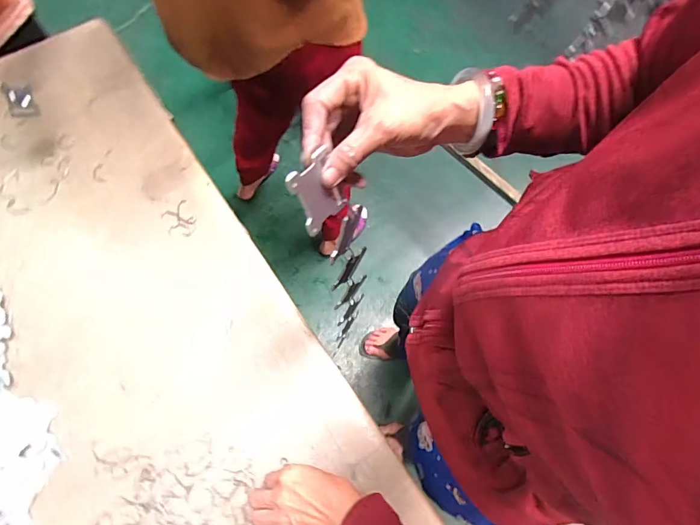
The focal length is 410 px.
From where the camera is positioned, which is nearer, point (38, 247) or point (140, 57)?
point (38, 247)

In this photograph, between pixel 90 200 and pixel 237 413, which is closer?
pixel 237 413

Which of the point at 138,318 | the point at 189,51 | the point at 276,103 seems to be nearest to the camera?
the point at 138,318

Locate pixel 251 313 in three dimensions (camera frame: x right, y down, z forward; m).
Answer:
(-0.135, 0.070, 0.563)

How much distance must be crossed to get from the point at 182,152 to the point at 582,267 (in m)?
0.608

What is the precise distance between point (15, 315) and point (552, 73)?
683 millimetres

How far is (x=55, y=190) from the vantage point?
0.632m

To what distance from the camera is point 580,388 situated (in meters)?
0.222

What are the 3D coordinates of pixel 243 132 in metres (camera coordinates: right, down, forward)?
(-0.306, -0.374, 1.188)

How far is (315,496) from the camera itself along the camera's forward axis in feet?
1.326

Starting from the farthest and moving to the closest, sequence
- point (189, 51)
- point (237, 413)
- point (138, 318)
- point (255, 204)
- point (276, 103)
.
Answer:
1. point (255, 204)
2. point (276, 103)
3. point (189, 51)
4. point (138, 318)
5. point (237, 413)

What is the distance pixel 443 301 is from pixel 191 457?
357 mm

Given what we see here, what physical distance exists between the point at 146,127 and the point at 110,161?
0.253 feet

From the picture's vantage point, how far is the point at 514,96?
0.310 meters

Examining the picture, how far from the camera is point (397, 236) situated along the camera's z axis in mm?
1461

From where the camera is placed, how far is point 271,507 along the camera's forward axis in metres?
0.429

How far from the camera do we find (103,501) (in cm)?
48.0

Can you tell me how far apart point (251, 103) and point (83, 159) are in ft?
1.683

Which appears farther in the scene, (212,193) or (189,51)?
(189,51)

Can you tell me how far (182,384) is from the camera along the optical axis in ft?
1.728

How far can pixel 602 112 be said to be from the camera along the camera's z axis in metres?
0.332

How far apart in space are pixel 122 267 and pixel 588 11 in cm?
210.4

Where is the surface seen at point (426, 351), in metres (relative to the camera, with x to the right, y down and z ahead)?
(0.076, 0.089, 0.412)
